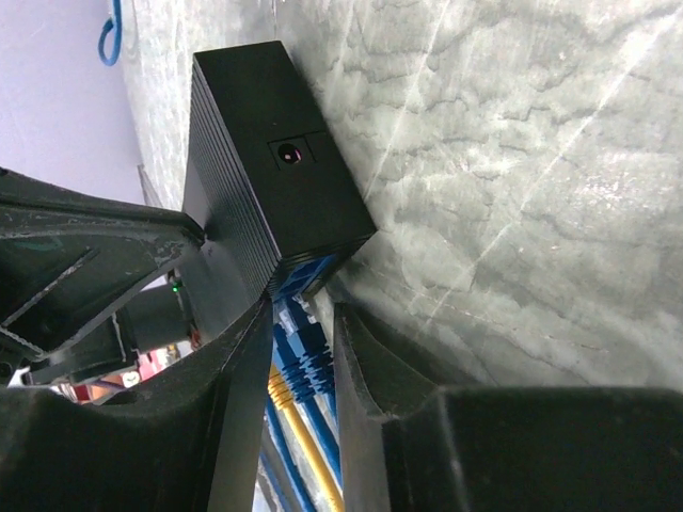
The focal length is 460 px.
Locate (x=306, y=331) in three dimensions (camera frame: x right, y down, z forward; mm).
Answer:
(-12, 25, 154)

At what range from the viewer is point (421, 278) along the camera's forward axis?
112 millimetres

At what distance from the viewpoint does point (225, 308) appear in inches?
7.37

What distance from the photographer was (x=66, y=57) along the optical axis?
1.796 feet

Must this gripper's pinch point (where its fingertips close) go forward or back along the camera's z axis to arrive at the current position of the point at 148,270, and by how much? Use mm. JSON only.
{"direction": "forward", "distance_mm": 32}

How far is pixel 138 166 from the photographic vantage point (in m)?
0.660

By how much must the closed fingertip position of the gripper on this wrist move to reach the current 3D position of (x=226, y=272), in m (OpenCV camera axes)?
(-0.029, -0.012, 0.018)

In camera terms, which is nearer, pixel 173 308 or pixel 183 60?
pixel 183 60

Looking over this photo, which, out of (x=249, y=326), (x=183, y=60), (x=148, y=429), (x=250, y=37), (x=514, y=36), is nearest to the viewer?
(x=148, y=429)

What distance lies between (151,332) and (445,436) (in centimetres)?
45.2

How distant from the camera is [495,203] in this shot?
85 mm

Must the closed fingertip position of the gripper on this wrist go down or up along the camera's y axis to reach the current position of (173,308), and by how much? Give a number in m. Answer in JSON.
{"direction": "down", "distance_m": 0.034}

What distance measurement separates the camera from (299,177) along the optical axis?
0.121m

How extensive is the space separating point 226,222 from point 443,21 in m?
0.090

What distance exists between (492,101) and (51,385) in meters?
0.441

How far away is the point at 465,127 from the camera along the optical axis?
8.7 cm

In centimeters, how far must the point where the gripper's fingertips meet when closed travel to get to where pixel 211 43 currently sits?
13.9

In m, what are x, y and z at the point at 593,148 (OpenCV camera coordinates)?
(0.035, -0.015, 0.066)

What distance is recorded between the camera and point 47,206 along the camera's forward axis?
16.5 centimetres

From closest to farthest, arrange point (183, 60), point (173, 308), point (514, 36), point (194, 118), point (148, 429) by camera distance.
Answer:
point (148, 429) → point (514, 36) → point (194, 118) → point (183, 60) → point (173, 308)

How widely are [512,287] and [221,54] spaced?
0.100 metres

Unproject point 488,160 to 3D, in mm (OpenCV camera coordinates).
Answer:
(26, -17, 84)

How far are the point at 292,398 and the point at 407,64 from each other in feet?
0.422

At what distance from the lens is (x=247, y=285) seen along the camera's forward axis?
0.149m

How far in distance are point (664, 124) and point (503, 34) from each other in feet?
0.094

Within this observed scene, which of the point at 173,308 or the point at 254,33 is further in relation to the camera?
the point at 173,308

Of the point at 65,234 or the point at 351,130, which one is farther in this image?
the point at 65,234
